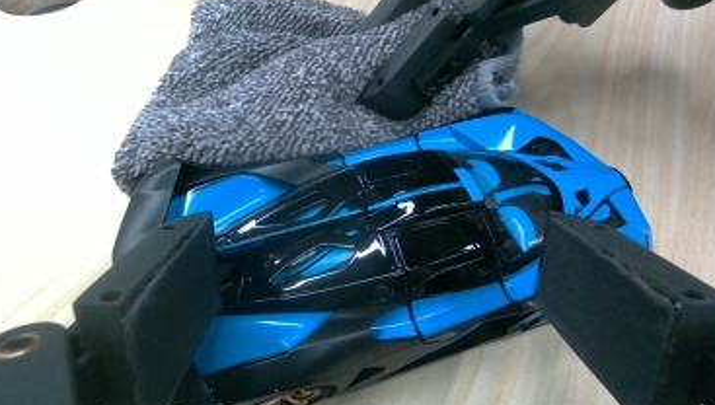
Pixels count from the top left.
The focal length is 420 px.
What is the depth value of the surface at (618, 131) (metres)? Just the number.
0.178
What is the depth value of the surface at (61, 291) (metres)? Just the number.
0.125
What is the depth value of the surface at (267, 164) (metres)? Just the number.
0.121
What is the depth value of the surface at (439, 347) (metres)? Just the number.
0.108
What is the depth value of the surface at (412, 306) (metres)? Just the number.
0.100
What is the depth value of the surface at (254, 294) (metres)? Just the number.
0.097
